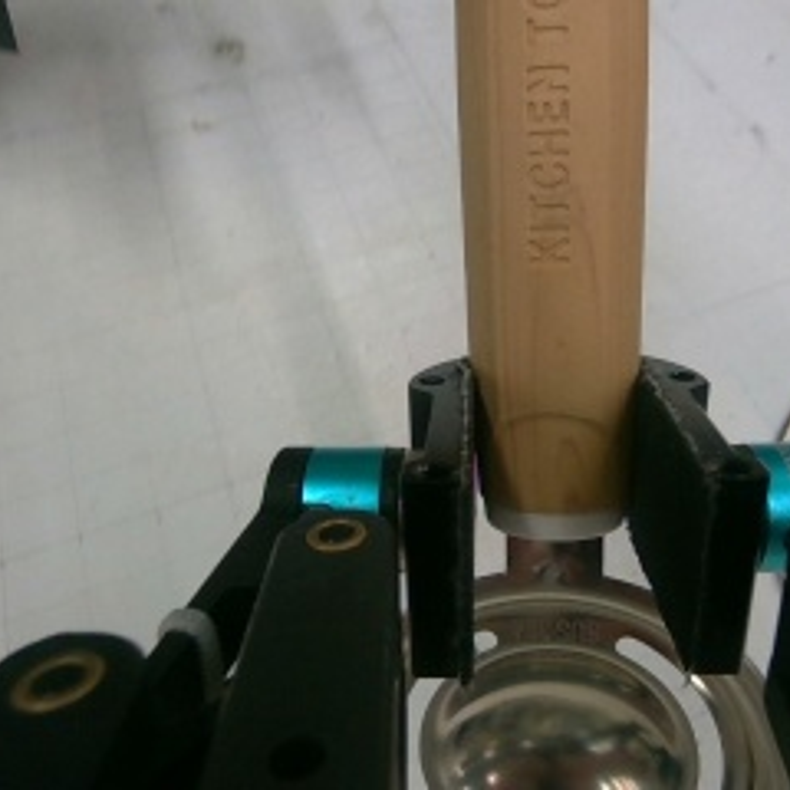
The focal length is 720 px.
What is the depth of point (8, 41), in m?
0.216
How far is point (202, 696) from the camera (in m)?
0.061
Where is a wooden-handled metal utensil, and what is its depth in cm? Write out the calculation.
Position in the image: (554, 199)
Endpoints: (465, 269), (640, 269)
Size in pixels = 640 - 465 = 175 px
Actual size ≈ 2.3 cm
Depth = focal length · actual size / size in pixels = 720 · 2.3 / 175 = 9.5 cm
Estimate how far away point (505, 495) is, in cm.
10.1
